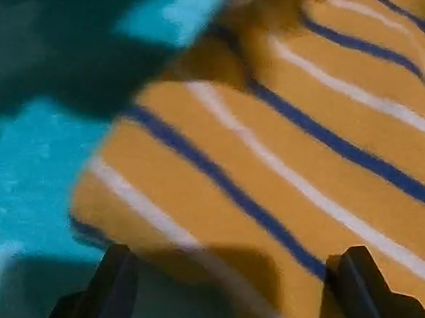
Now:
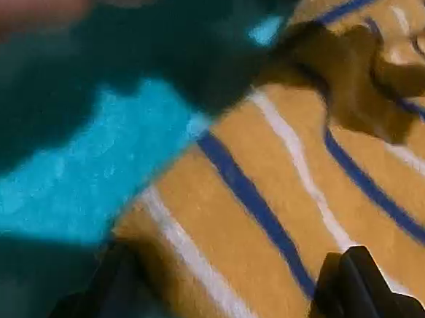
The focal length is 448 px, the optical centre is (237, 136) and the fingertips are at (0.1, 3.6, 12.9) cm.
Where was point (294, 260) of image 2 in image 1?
[231, 187]
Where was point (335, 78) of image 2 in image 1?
[245, 31]
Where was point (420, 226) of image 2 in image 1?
[362, 152]
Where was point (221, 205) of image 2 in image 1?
[167, 166]
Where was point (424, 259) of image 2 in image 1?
[372, 185]
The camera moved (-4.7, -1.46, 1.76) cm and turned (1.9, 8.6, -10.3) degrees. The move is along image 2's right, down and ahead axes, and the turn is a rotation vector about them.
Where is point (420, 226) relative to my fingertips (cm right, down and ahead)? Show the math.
Match in image 1: (362, 152)
Lens distortion: too large to triangulate
Depth by eye ≈ 14.7 cm
Right of the camera ≈ 6.5 cm
Down from the camera ≈ 3.2 cm
Offset = (right, down, depth) − fingertips = (6.5, 3.2, 14.7) − (0.1, 3.6, 12.9) = (6.4, -0.4, 1.8) cm
Would closing now pinch that exact spot? no
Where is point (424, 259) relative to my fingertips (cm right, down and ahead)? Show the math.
Match in image 1: (372, 185)
Lens distortion: too large to triangulate
Depth by eye ≈ 14.1 cm
Right of the camera ≈ 6.4 cm
Down from the camera ≈ 4.3 cm
Offset = (right, down, depth) − fingertips = (6.4, 4.3, 14.1) − (0.1, 3.6, 12.9) = (6.3, 0.7, 1.2) cm
Would closing now pinch that exact spot? no
